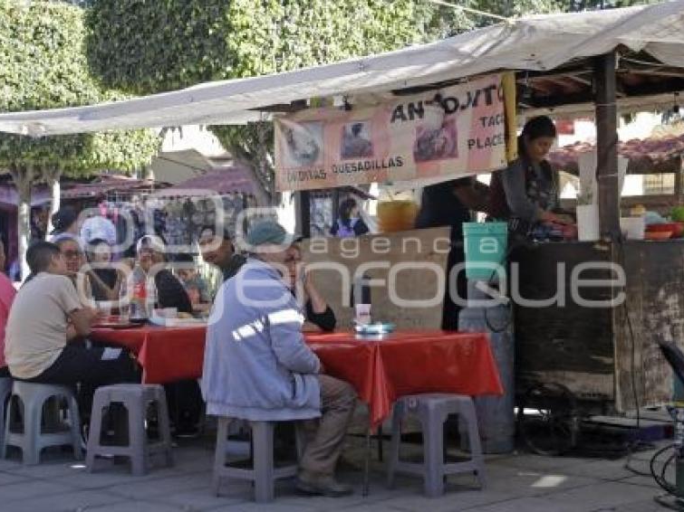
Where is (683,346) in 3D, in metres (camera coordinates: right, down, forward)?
(2.19, 0.59, 6.98)

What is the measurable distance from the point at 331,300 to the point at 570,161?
980cm

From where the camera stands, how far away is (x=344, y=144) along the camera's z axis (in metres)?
8.00

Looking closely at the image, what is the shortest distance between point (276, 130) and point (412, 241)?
1.75 m

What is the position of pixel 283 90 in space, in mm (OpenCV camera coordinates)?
(-397, -1114, 7298)

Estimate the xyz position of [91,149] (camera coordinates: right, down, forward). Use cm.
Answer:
(-461, -196, 1993)

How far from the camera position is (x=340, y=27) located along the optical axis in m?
14.8

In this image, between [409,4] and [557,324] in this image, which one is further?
[409,4]

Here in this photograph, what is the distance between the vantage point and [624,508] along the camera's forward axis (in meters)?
5.60

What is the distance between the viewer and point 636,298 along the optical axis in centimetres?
669

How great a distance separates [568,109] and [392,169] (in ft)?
7.32

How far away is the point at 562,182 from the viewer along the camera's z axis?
17.0 m

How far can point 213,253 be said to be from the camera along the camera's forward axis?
7805 mm

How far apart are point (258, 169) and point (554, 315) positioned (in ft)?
32.6

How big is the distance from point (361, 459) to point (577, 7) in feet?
53.3

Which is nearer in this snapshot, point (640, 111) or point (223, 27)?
point (640, 111)

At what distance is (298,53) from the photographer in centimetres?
1432

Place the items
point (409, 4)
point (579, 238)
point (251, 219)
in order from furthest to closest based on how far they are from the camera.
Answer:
point (409, 4) > point (251, 219) > point (579, 238)

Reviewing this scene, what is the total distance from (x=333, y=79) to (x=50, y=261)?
2.25m

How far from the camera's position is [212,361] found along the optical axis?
593 cm

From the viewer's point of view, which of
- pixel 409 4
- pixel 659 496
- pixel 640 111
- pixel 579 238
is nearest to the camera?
pixel 659 496

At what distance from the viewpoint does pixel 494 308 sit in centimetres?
698

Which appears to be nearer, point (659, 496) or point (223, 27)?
point (659, 496)
